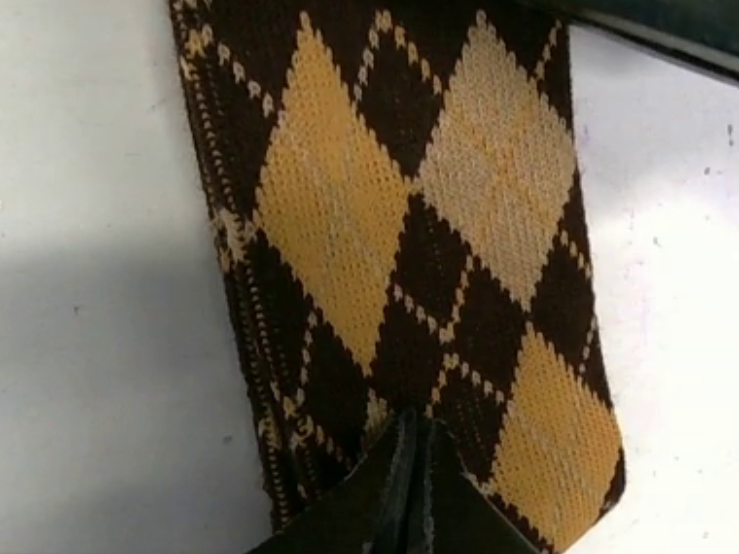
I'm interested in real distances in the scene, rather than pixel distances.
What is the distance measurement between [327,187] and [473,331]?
4.1cm

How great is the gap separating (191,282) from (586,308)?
8.2 centimetres

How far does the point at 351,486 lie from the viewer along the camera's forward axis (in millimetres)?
104

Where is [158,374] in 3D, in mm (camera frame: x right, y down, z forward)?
(-36, 17, 135)

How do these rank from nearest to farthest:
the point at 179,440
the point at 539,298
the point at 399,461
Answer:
1. the point at 399,461
2. the point at 179,440
3. the point at 539,298

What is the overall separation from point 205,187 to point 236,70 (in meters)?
0.020

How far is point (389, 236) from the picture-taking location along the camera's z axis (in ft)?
0.476

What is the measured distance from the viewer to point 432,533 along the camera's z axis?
0.281 ft

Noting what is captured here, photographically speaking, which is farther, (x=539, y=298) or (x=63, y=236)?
(x=539, y=298)

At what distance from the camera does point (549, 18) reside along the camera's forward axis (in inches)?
6.15

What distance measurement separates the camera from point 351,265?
14.2 centimetres

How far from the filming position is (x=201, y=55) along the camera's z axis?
5.12 inches

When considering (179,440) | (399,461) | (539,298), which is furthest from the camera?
(539,298)

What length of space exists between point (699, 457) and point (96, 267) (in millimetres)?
176

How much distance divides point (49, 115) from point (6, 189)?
0.044 ft

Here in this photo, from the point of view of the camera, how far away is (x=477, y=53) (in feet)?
0.492

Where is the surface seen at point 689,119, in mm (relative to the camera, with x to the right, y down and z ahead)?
(90, -45, 211)

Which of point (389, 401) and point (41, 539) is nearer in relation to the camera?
point (41, 539)

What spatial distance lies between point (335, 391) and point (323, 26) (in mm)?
65

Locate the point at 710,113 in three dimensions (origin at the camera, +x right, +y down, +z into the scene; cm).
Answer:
(9.9, -4.8, 21.6)

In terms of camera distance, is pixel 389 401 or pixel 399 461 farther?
pixel 389 401

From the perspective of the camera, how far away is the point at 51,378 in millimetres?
126

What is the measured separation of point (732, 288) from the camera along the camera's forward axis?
223 mm
